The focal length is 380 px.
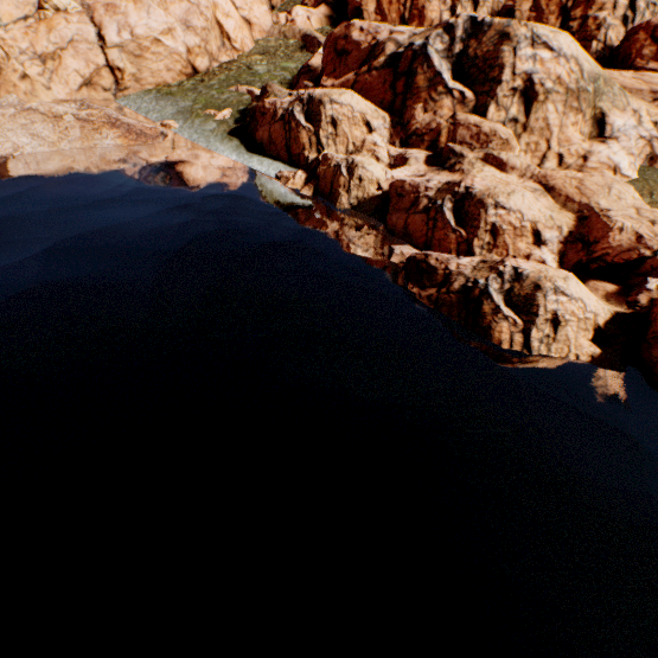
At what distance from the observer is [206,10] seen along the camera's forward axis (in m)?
34.0

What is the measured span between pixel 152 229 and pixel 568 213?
18.2 meters

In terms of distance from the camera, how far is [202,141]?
2566 centimetres

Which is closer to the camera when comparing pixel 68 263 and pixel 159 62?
pixel 68 263

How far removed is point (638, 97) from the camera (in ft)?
84.4

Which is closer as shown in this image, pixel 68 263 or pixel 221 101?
pixel 68 263

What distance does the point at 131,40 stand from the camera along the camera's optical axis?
30.5 meters

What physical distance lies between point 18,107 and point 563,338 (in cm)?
2817

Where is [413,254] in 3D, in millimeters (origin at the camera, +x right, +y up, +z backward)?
(3410, 3128, -15711)

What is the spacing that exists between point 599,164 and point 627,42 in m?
19.0

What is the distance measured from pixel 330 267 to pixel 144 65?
3015 centimetres

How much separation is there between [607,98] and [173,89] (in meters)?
31.9

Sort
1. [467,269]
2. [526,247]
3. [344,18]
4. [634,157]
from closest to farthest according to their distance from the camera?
[467,269] < [526,247] < [634,157] < [344,18]

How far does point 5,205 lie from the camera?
593 inches

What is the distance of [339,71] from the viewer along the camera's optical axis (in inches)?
1025

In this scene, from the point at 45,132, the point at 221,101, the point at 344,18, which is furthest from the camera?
the point at 344,18

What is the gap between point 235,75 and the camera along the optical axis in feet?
109

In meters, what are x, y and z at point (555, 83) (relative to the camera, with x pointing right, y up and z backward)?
(12.34, 13.53, -21.06)

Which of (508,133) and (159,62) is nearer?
(508,133)

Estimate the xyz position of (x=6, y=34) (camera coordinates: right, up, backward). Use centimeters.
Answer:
(-2677, 2444, -2938)

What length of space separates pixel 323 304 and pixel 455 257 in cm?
571

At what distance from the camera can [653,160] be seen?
22.6 m

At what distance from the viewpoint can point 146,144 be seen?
23797 mm
